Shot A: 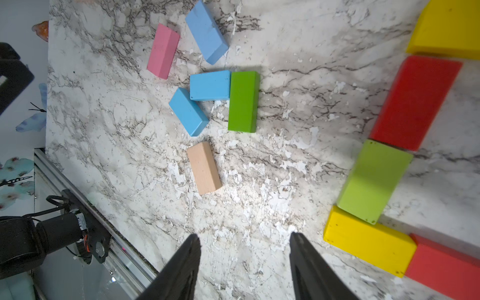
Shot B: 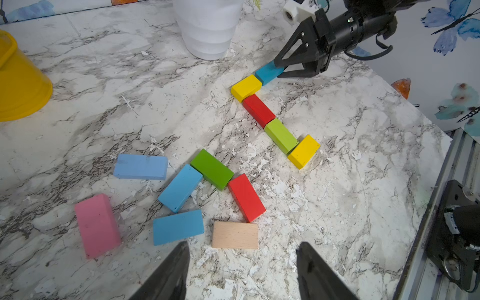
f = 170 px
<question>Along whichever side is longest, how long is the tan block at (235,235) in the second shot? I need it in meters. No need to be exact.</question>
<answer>0.06 m</answer>
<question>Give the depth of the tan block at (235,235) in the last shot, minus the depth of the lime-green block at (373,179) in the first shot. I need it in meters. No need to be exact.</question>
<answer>0.08 m</answer>
